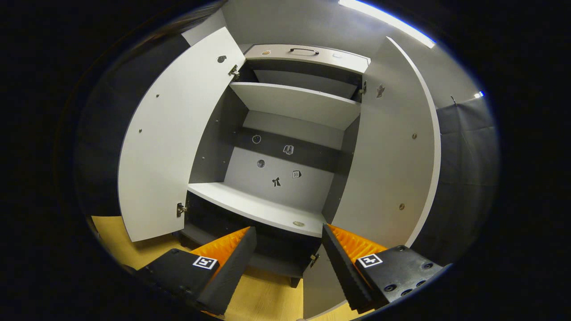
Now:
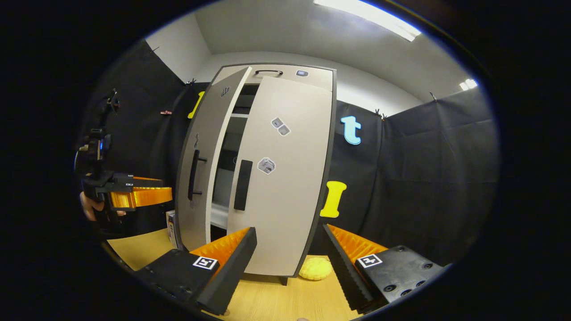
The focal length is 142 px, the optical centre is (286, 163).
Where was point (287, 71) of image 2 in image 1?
[323, 52]
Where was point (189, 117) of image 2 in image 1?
hidden
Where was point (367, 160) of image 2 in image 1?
hidden
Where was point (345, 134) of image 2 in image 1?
hidden
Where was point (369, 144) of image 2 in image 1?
hidden
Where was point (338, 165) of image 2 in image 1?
hidden
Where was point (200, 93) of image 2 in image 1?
hidden
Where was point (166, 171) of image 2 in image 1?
hidden
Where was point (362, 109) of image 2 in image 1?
hidden
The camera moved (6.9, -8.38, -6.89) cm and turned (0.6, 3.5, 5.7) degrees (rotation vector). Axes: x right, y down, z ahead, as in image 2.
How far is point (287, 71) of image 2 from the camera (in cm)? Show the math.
Match in image 1: (323, 52)
Lens distortion: too large to triangulate
Depth ≈ 47.4 cm
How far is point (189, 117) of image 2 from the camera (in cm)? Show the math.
Match in image 1: hidden, so can't triangulate
Depth ≈ 101.2 cm
